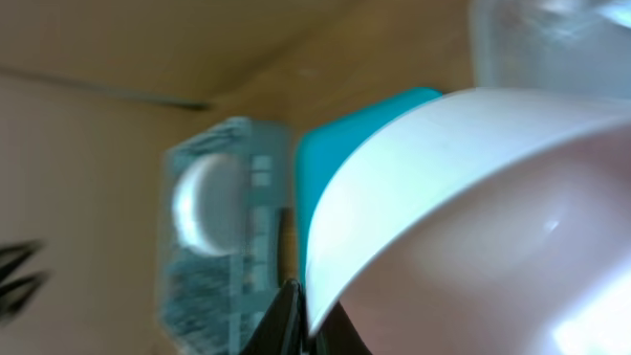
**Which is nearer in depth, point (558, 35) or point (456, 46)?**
point (558, 35)

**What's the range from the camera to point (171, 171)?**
108.3 centimetres

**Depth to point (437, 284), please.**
13.5 centimetres

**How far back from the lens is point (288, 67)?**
74.7 centimetres

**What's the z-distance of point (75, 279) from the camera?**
92.4 centimetres

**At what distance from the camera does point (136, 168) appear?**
102.1 centimetres

